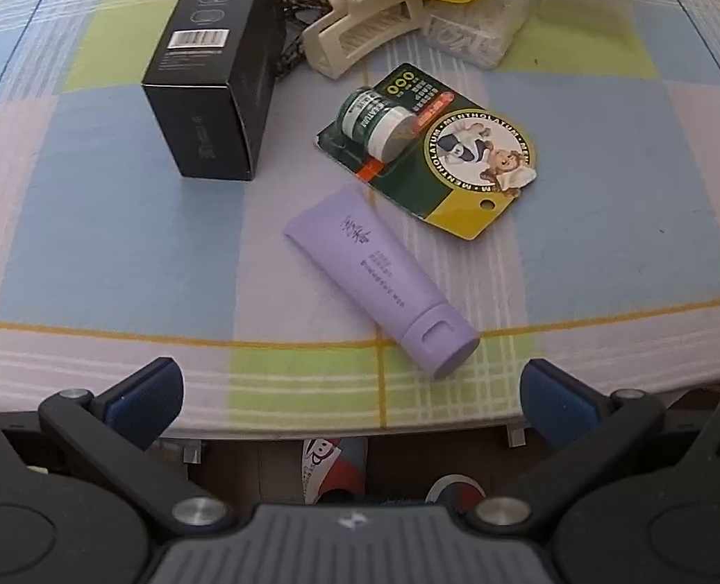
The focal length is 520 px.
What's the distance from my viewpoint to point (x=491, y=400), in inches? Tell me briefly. Point (x=491, y=400) appears at a camera distance of 9.4 in.
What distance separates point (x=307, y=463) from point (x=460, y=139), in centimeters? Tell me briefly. The Euclidean distance from point (x=307, y=463) to point (x=460, y=139) measures 73.2 cm.
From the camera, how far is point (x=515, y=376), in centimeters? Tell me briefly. The distance from the camera to point (x=515, y=376) is 24.2 cm.
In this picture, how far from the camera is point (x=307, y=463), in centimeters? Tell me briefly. Seen from the camera, point (x=307, y=463) lies at a depth of 88.4 cm.
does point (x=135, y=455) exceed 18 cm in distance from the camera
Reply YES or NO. NO.
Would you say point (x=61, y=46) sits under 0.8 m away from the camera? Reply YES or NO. YES.
